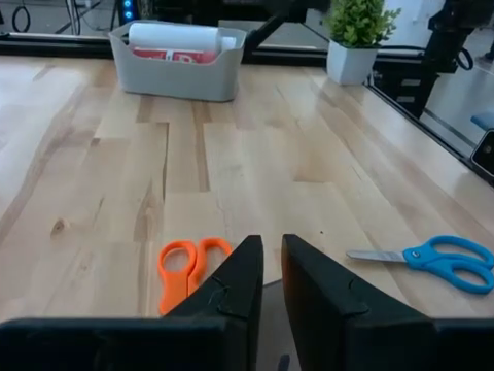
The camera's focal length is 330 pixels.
- How far apart are the jaw tips and the orange scissors at pixel (188, 270)? A rough figure will do. Use a full sentence.
- The Euclidean distance from the gripper fingertips to the orange scissors at pixel (188, 270) is 142 millimetres.
